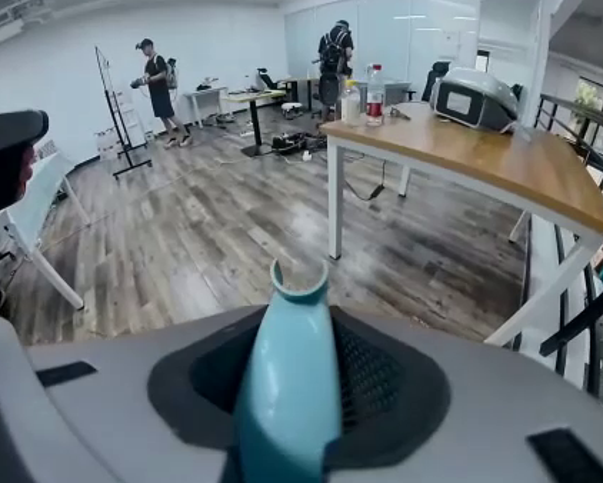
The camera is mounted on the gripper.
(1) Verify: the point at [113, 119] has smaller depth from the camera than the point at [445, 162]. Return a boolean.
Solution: false
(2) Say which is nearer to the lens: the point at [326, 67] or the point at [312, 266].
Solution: the point at [312, 266]
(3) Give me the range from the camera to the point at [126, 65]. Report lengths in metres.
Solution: 2.64 m
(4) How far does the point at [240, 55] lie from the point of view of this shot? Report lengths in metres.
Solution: 3.85 m
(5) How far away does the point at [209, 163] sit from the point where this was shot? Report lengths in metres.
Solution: 2.51 m
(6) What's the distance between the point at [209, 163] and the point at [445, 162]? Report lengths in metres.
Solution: 2.67 m
